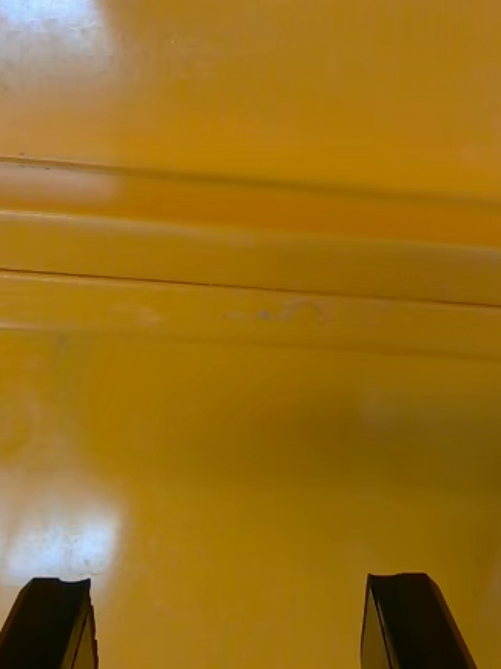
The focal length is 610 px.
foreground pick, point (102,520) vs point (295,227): Point (295,227)
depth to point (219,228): 14 cm
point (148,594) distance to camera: 26 cm
